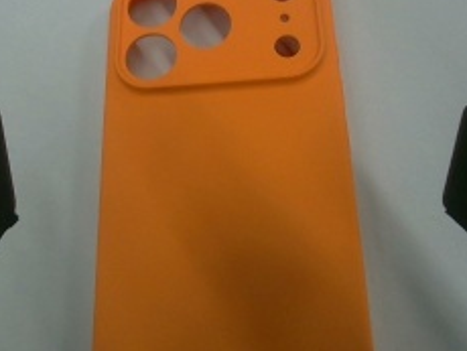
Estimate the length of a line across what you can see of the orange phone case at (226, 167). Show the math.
Actual size ~ 7.3 cm
Edge pixels: (102, 167), (350, 167)
Size in the image = 350 - 102 = 248 px
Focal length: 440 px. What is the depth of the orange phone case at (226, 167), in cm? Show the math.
Depth = focal length * actual size / size in the image = 440 * 7.3 / 248 = 13.0 cm
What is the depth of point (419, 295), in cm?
12.2
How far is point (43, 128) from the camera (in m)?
0.16
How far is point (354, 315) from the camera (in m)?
0.11
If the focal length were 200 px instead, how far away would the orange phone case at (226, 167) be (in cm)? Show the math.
Depth = focal length * actual size / size in the image = 200 * 7.3 / 248 = 5.9 cm
